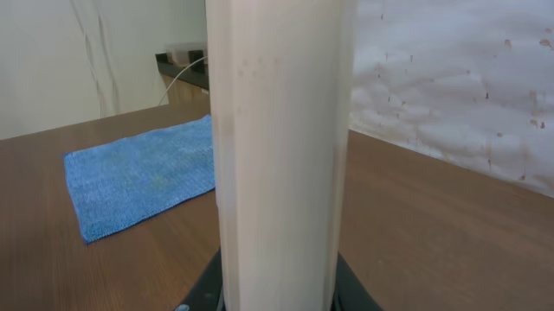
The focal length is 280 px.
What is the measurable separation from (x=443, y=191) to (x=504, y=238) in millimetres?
94

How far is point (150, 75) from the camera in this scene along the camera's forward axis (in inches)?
60.79

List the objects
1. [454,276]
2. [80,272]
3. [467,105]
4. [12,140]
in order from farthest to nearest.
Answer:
1. [12,140]
2. [467,105]
3. [80,272]
4. [454,276]

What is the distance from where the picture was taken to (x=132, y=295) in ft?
0.860

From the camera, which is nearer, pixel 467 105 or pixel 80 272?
pixel 80 272

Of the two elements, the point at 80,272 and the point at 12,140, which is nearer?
the point at 80,272

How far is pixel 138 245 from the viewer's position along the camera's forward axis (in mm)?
320

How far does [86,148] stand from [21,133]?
40.46 inches

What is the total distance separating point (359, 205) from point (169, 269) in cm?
23.9

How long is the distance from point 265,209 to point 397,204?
0.354 m

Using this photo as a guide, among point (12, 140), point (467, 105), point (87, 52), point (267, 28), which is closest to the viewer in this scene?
point (267, 28)

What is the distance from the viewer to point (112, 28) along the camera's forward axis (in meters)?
1.362

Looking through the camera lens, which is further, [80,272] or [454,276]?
[80,272]

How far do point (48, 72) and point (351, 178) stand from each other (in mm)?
1462

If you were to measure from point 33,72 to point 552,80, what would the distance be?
1670 mm

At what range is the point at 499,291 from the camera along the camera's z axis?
251mm

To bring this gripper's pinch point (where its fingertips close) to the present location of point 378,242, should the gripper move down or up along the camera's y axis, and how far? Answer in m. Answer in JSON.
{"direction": "down", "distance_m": 0.062}

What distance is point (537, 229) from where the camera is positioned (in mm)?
316

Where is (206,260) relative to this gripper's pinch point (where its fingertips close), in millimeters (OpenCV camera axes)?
(-72, 78, 198)

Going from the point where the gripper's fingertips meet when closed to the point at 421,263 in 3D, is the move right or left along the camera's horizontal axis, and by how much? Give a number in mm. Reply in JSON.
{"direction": "right", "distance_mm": 145}

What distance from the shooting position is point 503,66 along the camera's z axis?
1.221 feet

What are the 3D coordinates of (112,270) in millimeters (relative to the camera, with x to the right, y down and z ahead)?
(-166, 116, 289)

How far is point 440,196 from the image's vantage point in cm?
37.7

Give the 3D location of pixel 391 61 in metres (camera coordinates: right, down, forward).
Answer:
(0.203, -0.167, 0.490)

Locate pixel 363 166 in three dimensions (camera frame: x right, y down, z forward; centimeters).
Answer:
(14.4, 1.4, 45.8)

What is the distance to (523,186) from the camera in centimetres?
38.8

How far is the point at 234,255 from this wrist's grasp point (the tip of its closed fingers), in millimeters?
41
